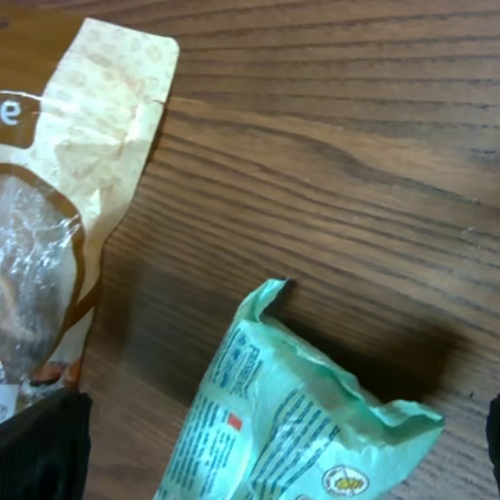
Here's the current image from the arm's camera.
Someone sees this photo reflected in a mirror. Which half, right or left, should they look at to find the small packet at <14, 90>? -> Right
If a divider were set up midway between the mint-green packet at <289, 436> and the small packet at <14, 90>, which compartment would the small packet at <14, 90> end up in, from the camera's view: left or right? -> Left
